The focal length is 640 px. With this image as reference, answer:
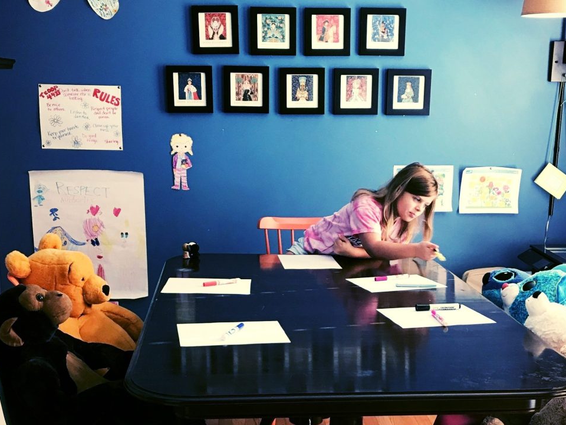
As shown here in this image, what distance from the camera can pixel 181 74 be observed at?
3212 mm

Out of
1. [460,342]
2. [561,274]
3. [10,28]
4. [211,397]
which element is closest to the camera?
[211,397]

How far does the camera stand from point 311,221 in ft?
9.65

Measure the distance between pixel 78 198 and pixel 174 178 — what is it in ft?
1.66

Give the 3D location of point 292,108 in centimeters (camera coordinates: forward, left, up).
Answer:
(325, -5, 52)

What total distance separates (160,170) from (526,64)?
6.38 feet

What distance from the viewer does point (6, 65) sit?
280 centimetres

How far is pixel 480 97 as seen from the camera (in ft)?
10.8

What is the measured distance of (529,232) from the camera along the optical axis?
3405 mm

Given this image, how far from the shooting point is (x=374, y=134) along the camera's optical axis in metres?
3.31

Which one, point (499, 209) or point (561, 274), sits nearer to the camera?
point (561, 274)

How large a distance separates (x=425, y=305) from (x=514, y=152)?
1708mm

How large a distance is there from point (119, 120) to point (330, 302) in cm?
175

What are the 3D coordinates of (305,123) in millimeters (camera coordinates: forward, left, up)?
(3291, -116, 454)

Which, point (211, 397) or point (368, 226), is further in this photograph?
point (368, 226)

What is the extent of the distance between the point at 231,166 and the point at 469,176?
1.24m

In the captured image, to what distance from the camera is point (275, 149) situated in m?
3.31

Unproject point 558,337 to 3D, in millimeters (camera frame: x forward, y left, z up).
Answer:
(1888, -808, -366)

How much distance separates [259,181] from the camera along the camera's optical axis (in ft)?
10.9

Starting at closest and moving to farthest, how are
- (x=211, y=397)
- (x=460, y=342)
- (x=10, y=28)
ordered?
(x=211, y=397), (x=460, y=342), (x=10, y=28)

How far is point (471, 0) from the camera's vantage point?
3.20 meters

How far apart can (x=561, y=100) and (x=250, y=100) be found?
159 centimetres
